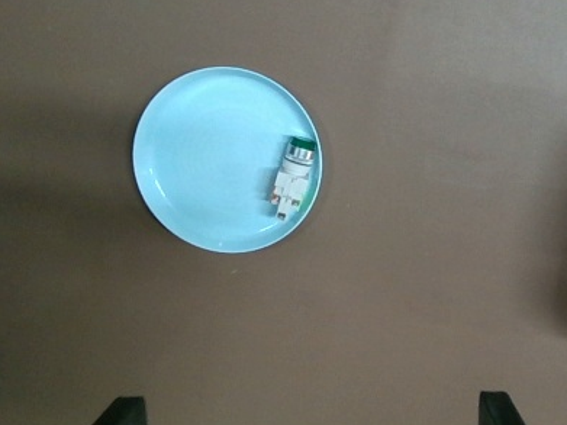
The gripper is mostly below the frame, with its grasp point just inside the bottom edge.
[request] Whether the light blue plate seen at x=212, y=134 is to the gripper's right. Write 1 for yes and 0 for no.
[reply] 0
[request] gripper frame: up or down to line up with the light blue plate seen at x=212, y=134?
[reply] up
